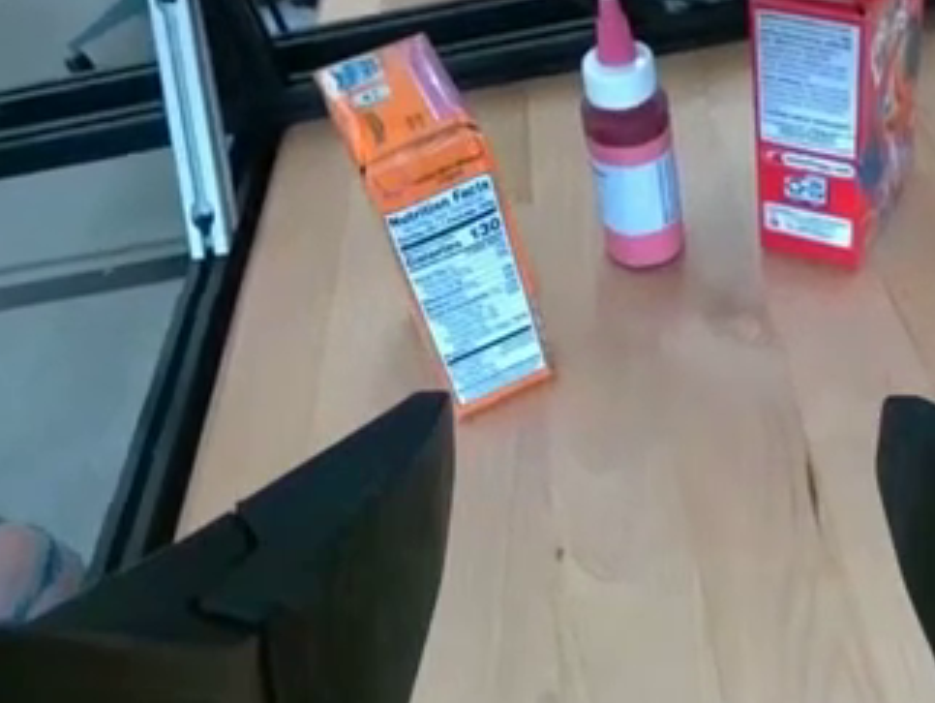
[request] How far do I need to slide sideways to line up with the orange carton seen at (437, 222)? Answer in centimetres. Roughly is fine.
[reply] 6 centimetres to the left
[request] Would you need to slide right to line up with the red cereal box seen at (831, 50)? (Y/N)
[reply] Y
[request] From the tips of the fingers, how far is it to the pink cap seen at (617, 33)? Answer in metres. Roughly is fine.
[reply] 0.26 metres
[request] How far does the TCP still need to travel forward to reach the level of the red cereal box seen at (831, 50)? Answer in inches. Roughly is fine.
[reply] 9 inches
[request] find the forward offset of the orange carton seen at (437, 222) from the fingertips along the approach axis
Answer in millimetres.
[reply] 194 millimetres
